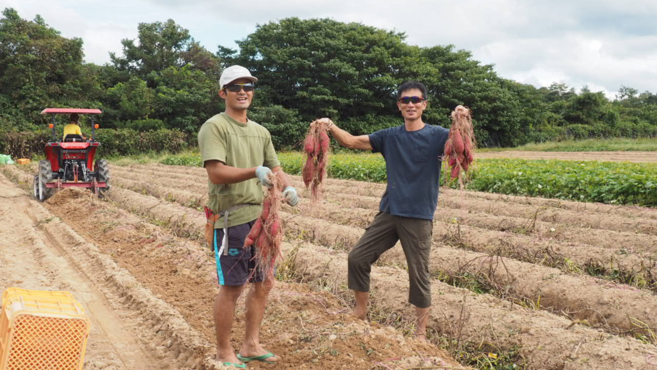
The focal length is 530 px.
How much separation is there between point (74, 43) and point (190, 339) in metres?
30.4

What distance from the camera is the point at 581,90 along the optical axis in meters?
54.2

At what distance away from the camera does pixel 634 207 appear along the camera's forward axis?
27.9 feet

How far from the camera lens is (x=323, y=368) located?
3.33 metres

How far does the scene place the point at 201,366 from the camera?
3463mm

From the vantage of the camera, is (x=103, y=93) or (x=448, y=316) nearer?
(x=448, y=316)

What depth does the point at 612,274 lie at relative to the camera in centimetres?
548

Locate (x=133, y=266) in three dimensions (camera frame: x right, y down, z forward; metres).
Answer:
(-2.29, 0.95, 6.20)

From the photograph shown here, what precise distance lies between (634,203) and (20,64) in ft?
96.5

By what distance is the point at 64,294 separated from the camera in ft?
10.0

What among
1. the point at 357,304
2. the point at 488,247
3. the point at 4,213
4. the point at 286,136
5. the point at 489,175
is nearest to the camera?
the point at 357,304

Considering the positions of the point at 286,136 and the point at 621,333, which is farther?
the point at 286,136

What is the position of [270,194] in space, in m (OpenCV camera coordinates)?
(-0.34, 0.05, 3.07)

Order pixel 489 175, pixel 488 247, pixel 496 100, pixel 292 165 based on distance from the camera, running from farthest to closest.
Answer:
pixel 496 100
pixel 292 165
pixel 489 175
pixel 488 247

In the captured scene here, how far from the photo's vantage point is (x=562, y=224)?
7438 mm

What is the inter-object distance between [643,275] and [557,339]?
2174 mm

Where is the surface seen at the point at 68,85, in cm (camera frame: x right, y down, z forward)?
(-1465, -560, 2981)

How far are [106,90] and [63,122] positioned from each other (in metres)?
4.48

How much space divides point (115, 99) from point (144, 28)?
7.11 meters

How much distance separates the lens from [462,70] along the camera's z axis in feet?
120

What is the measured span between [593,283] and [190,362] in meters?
3.59

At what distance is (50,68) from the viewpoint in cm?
2939

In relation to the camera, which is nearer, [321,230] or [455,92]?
[321,230]
